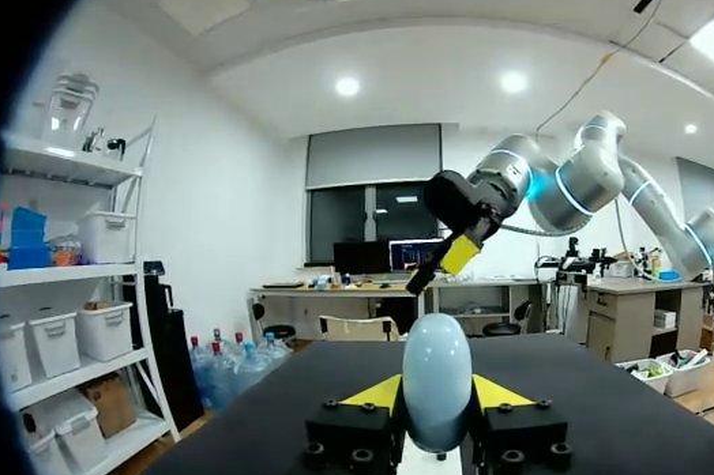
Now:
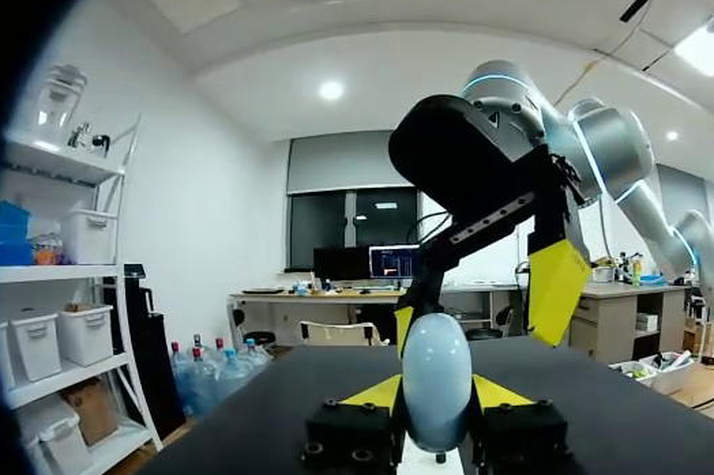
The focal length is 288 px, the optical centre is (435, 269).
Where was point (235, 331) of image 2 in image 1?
[254, 325]
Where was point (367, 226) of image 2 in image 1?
[387, 220]
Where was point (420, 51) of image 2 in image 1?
[434, 45]
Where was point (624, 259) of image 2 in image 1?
[644, 254]
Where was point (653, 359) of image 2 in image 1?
[670, 357]
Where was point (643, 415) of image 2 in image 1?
[647, 421]
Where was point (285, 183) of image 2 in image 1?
[304, 178]
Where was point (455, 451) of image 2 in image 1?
[456, 450]
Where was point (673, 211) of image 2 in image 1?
[692, 207]
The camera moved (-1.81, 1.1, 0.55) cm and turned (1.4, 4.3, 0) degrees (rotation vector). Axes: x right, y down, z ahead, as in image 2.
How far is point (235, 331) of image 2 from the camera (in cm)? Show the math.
Same point in image 1: (254, 325)
Lens distortion: too large to triangulate
Estimated depth ≈ 208.4 cm
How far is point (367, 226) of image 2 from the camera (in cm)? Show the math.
Same point in image 1: (387, 220)
Lens distortion: small
Without the rotation = (387, 220) rotated by (-1.4, -4.3, 0) degrees = (365, 227)
Disparity in x = 365 − 367 = -2 px, too small to triangulate
Estimated depth ≈ 307.4 cm
